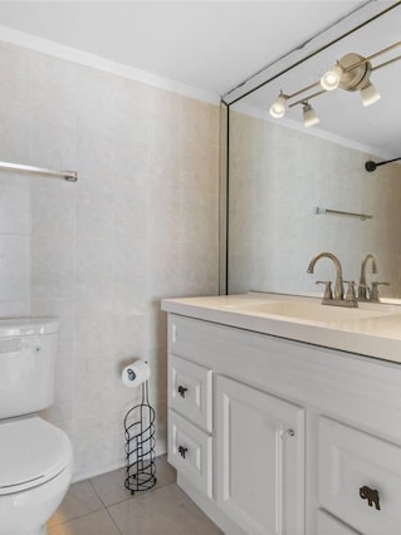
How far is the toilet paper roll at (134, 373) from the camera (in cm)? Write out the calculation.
Edges: (120, 373), (151, 373)
Physical size ≈ 14.9 cm
Apparent size = 151 − 120 = 31 px
Focal length ≈ 370 px
Depth = focal length × physical size / apparent size = 370 × 14.9 / 31 = 177.8 cm
